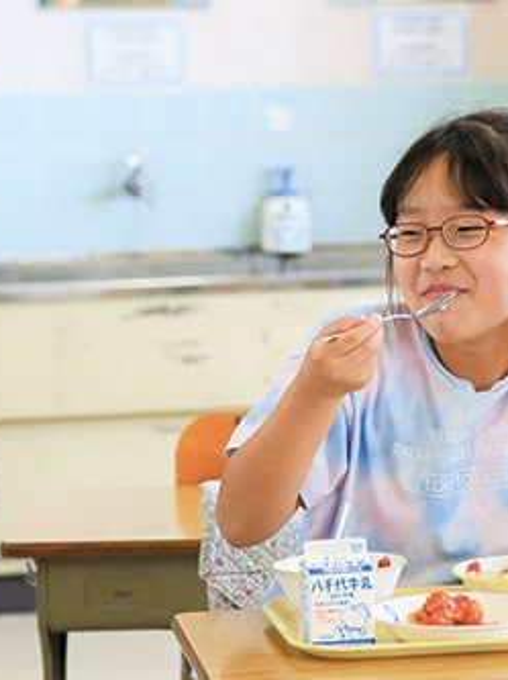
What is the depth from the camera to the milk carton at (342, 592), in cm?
208.6
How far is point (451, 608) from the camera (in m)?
2.14
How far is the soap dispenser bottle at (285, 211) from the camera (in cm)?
544.5
